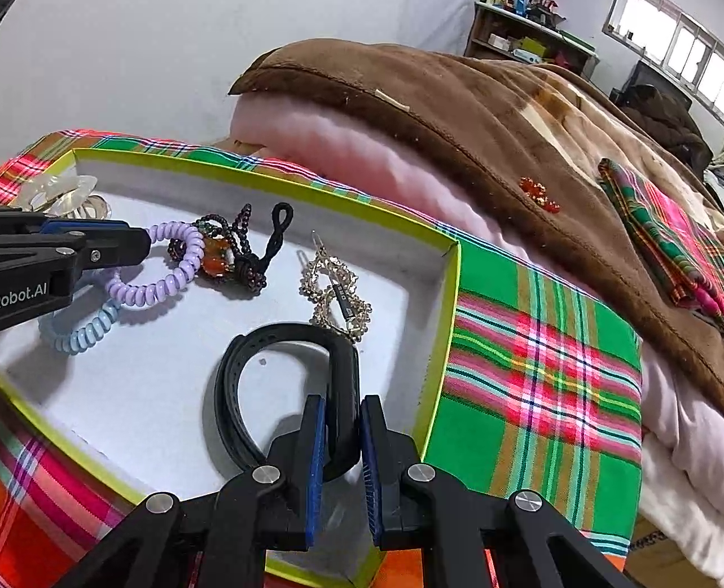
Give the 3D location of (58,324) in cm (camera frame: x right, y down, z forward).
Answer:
(-15.4, 1.2, 12.7)

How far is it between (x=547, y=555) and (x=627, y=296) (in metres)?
0.307

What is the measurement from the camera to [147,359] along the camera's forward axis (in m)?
0.130

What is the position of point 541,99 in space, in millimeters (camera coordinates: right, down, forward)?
(330, -358, 501)

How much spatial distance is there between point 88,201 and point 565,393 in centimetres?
28.4

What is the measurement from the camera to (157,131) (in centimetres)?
79.2

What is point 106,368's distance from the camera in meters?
0.122

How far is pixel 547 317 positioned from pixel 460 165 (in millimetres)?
169

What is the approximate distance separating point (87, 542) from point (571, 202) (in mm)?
498

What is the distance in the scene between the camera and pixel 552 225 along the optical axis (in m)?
0.294

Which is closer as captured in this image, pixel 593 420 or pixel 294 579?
pixel 294 579

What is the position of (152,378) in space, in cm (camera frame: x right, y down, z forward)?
(-8.9, 3.5, 12.5)

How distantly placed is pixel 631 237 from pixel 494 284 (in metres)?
0.356

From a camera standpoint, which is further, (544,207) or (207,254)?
(544,207)

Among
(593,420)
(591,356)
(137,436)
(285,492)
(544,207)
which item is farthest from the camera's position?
(544,207)

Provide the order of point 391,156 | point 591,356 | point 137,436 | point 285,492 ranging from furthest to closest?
point 391,156 → point 591,356 → point 137,436 → point 285,492

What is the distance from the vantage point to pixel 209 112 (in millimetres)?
890

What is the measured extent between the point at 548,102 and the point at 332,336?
25.06 inches

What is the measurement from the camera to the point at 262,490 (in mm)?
65

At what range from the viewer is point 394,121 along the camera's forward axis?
0.296 meters

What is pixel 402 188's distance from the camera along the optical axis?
0.983ft

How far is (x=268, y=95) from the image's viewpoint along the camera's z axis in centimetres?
33.8

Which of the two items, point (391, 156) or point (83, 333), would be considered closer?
point (83, 333)
